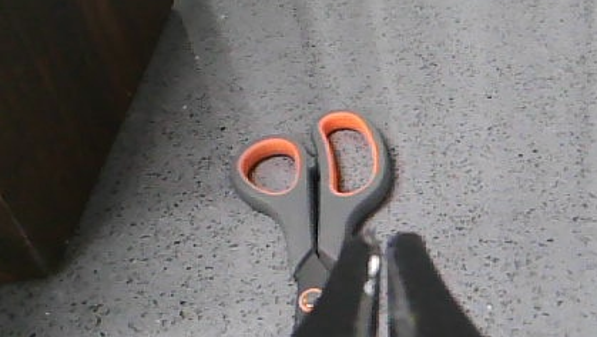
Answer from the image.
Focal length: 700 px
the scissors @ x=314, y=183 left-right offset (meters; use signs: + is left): +0.030
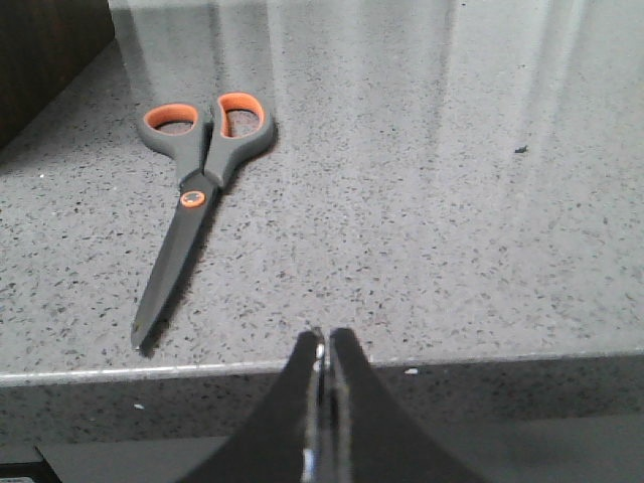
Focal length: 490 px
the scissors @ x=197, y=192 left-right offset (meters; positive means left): +0.058
